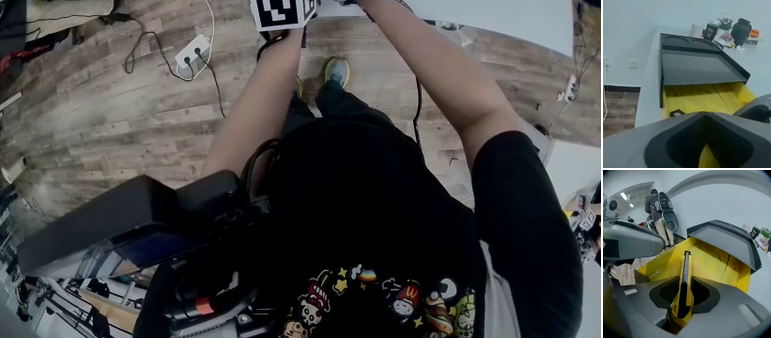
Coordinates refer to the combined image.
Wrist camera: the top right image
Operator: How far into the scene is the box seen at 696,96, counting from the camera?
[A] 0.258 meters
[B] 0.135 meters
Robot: [A]
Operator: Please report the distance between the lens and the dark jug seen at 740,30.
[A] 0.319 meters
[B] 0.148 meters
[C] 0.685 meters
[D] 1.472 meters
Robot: [C]
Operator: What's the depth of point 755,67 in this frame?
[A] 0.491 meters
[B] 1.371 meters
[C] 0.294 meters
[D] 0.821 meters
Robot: [A]
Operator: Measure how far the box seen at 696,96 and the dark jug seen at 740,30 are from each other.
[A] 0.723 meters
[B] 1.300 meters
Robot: [A]
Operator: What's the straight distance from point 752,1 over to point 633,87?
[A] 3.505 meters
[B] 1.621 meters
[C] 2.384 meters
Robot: [B]
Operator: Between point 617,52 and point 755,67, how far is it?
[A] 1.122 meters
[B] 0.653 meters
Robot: [A]
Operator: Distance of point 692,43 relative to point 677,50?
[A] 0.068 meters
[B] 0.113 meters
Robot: [A]
